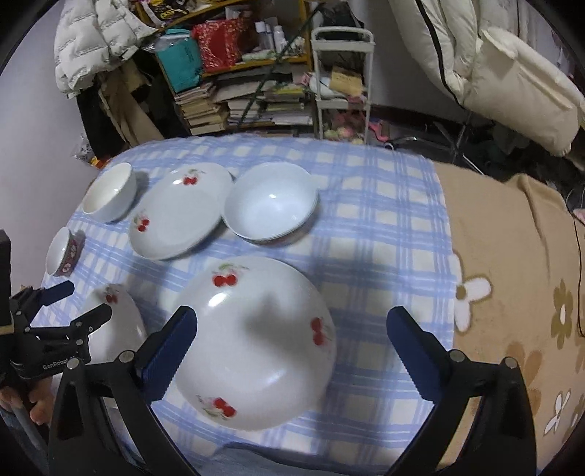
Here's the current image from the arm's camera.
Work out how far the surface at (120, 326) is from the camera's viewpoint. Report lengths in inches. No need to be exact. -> about 9 in
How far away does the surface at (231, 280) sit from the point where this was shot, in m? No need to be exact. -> about 0.25 m
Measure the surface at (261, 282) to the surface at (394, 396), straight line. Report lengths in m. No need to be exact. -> about 0.19 m
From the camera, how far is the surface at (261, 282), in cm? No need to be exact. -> about 25 cm
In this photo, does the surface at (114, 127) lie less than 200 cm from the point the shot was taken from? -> yes
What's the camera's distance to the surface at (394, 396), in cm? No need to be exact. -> about 17 cm
